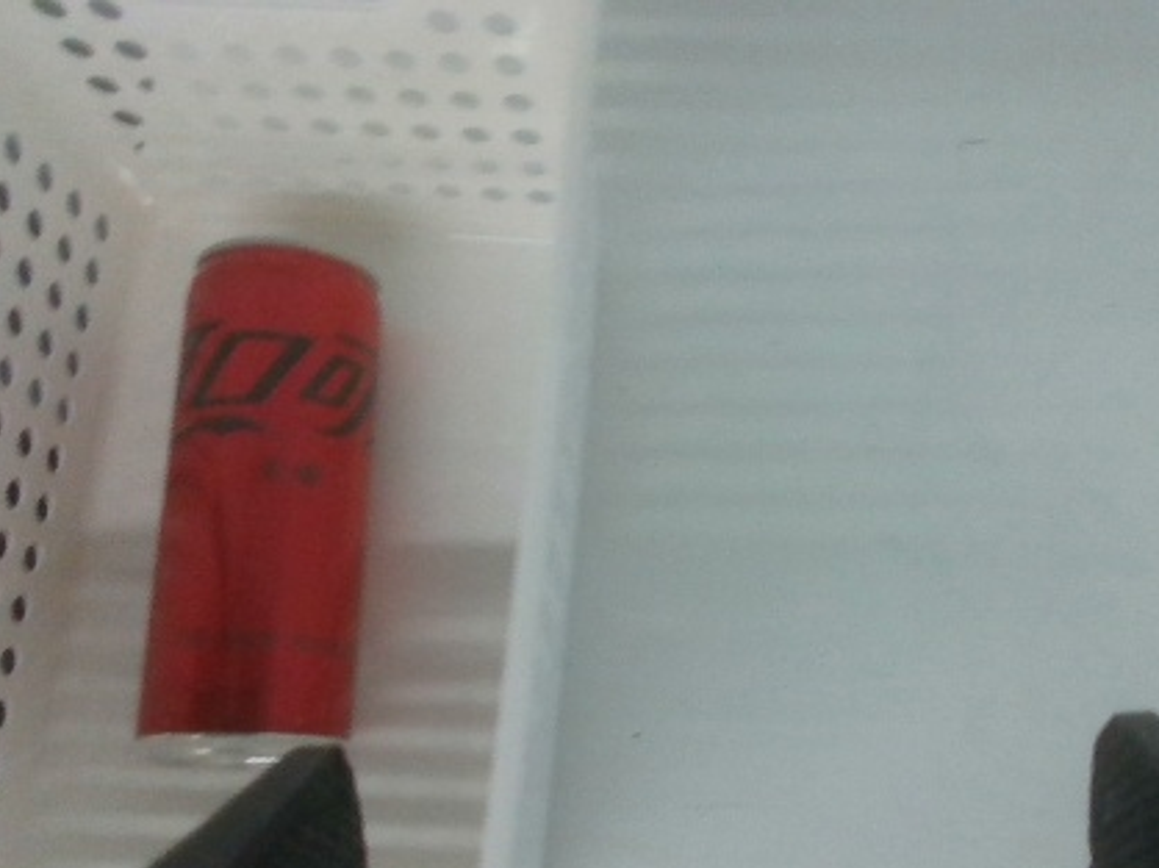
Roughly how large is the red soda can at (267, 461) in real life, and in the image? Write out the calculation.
Real size ≈ 13.1 cm
Opposite edges: (244, 734), (286, 245)
Size in the image = √((286 − 244)² + (734 − 245)²) = 491 px
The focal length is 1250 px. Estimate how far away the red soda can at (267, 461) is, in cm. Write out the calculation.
Depth = focal length × real size / size in the image = 1250 × 13.1 / 491 = 33.4 cm
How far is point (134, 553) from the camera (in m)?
0.385
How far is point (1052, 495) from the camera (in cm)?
40.6
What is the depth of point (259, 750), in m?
0.353
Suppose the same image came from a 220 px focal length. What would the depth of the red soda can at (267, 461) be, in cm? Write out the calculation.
Depth = focal length × real size / size in the image = 220 × 13.1 / 491 = 5.9 cm
